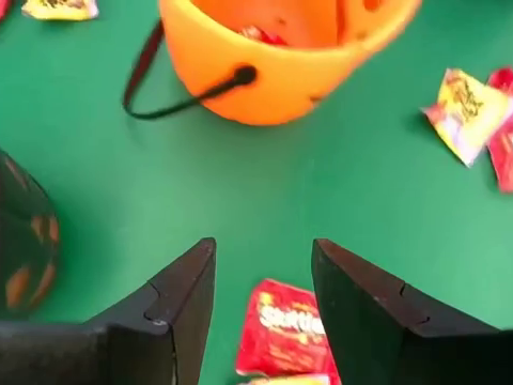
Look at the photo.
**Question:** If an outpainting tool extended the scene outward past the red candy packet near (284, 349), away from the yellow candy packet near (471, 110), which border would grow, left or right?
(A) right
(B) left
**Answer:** (B)

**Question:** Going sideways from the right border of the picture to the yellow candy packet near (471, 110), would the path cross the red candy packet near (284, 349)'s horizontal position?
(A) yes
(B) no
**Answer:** (B)

